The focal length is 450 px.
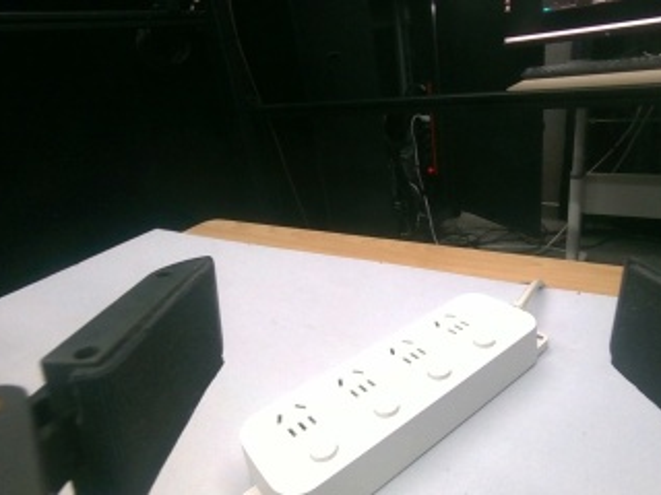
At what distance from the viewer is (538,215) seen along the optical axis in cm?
163.8

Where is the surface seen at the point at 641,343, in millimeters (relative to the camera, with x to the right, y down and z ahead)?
(61, 19, 83)

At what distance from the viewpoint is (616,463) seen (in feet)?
0.74

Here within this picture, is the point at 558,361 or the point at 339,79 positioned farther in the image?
the point at 339,79

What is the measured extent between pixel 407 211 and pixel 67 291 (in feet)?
5.19

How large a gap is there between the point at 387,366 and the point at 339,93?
4.613ft

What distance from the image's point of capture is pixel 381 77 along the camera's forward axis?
165.0 centimetres

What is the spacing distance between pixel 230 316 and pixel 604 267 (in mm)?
376

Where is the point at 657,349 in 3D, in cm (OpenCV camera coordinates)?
(6.1, 1.9, 7.9)

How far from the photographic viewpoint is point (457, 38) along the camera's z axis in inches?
73.96

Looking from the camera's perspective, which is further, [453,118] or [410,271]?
[453,118]

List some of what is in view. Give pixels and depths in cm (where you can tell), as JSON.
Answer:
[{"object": "white cable", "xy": [529, 295]}, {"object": "power strip", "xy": [393, 399], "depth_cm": 25.1}]

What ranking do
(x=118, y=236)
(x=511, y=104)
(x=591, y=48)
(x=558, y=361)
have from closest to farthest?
(x=558, y=361) < (x=511, y=104) < (x=118, y=236) < (x=591, y=48)

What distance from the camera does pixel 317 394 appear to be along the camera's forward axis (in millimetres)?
270

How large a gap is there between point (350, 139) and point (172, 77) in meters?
0.65

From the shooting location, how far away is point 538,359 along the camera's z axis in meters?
0.31

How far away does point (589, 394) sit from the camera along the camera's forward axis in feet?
0.89

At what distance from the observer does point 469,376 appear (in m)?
0.26
